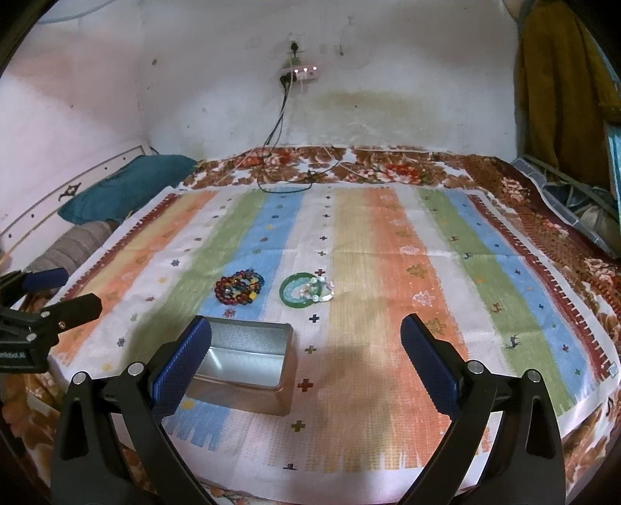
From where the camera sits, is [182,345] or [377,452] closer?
[182,345]

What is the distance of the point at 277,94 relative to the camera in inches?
36.24

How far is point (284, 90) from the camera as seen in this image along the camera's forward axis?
35.55 inches

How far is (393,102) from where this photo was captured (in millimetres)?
874

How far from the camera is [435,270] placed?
1.407 feet

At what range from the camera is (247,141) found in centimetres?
106.2

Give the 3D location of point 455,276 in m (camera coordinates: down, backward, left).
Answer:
(0.043, -0.410, -0.288)

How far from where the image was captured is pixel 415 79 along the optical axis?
30.97 inches

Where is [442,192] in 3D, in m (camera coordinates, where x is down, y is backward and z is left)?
(-0.225, -0.750, -0.480)

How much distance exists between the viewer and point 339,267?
45.5cm

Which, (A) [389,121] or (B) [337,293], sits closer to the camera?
(B) [337,293]

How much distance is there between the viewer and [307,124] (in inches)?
39.07

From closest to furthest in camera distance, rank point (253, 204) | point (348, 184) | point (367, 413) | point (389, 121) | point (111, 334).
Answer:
point (367, 413) → point (111, 334) → point (253, 204) → point (348, 184) → point (389, 121)

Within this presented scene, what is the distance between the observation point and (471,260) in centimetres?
44.3

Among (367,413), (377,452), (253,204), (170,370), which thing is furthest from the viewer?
(253,204)

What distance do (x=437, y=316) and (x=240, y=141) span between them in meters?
1.130

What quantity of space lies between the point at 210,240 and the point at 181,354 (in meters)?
0.539

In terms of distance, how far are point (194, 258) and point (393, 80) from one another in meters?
1.056

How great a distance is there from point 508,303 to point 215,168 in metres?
1.196

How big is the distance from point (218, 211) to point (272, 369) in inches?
22.09

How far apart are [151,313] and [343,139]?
1.013 metres

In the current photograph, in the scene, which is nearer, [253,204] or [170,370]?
[170,370]

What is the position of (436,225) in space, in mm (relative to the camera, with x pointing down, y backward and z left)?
(-75, -571, -337)
